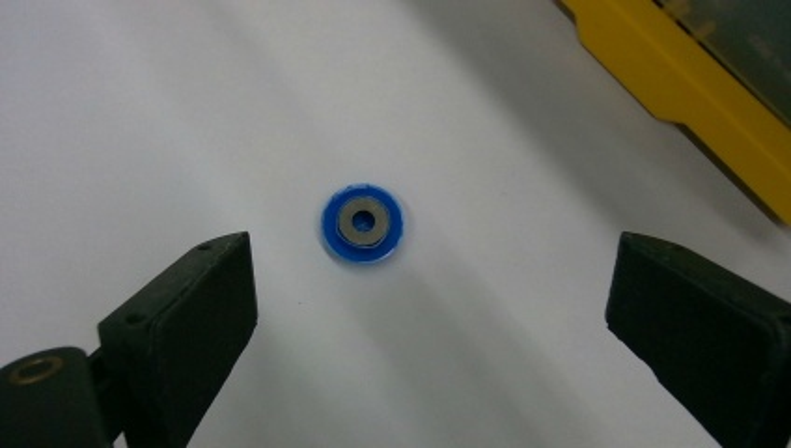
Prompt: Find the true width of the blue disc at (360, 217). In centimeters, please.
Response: 2.9 cm

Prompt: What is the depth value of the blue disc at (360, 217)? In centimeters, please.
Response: 15.1 cm

